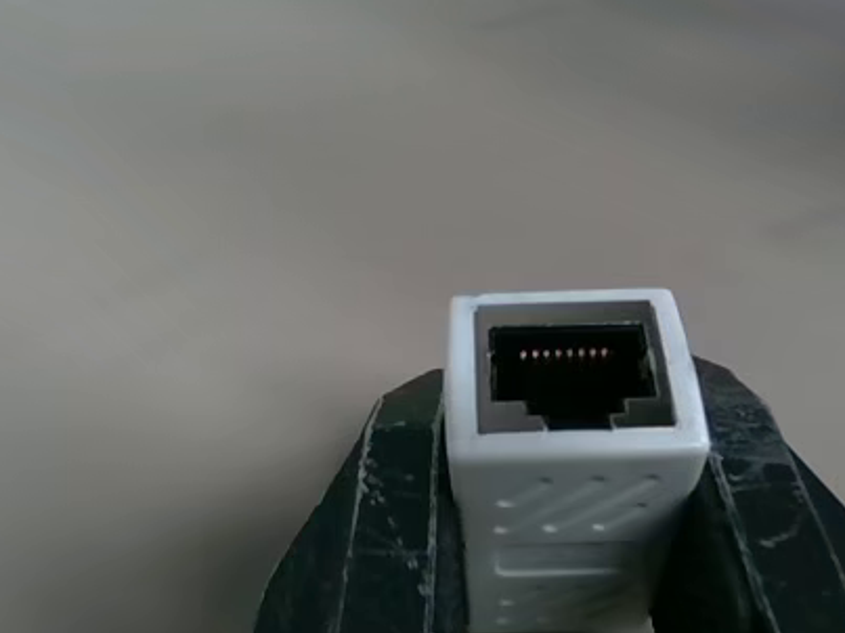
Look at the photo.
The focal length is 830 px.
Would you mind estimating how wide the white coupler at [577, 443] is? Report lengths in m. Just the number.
0.021

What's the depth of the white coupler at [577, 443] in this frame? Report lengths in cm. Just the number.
6.9

